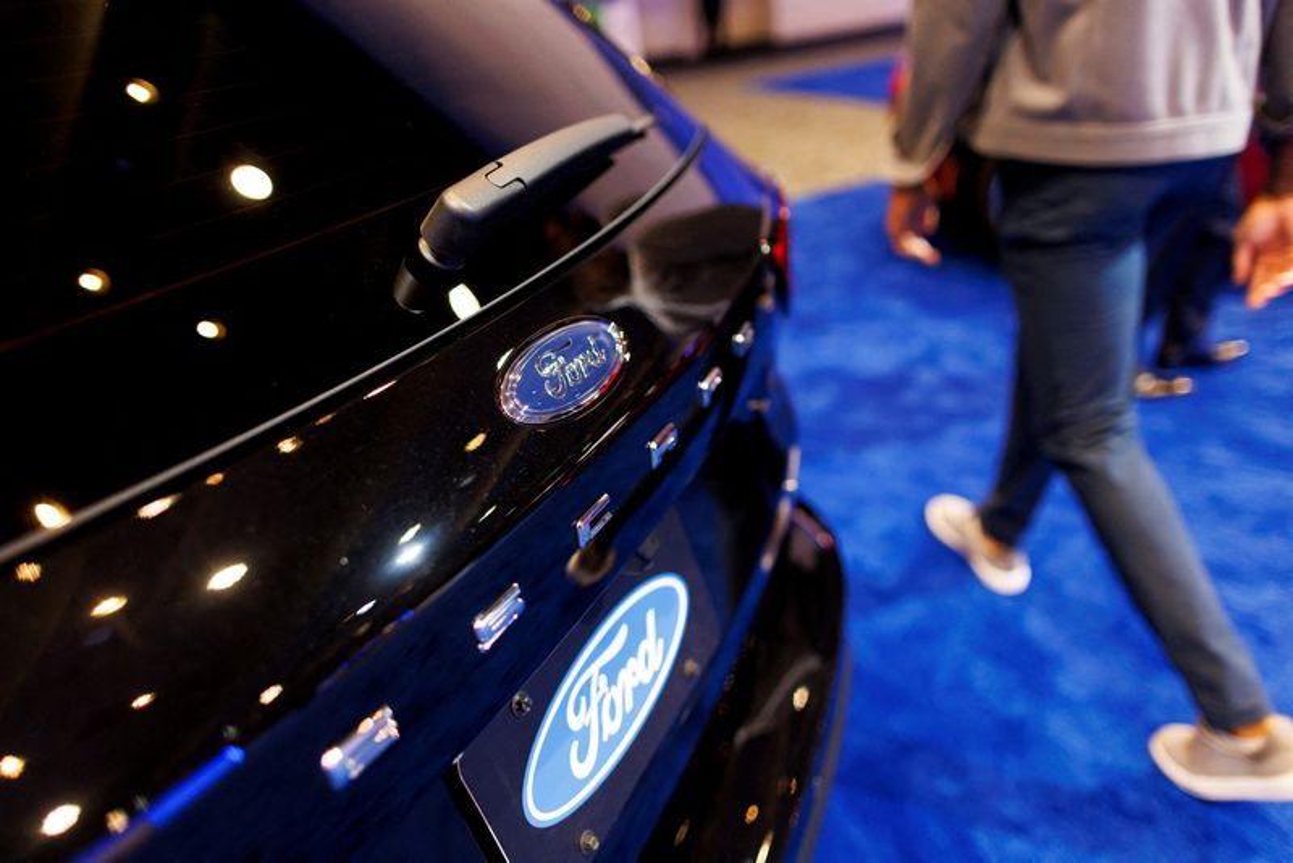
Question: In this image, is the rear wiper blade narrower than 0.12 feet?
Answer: No

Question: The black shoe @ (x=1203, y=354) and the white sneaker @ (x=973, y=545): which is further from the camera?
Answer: The black shoe

